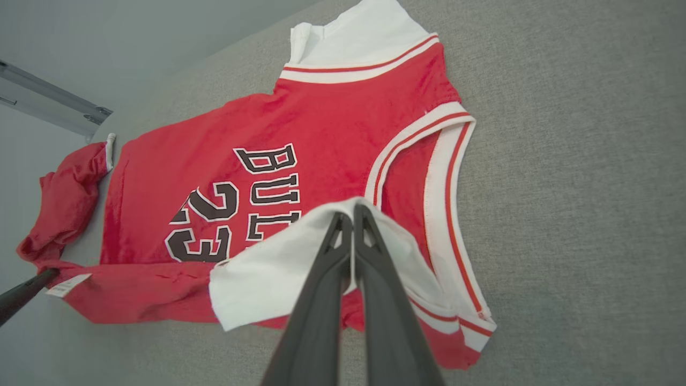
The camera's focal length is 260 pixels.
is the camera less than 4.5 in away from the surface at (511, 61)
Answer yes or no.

No

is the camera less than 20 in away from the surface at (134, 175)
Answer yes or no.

Yes

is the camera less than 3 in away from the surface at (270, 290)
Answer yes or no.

No

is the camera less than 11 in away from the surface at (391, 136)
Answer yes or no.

Yes

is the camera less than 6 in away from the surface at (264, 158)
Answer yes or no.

No

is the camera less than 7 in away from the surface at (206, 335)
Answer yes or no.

No

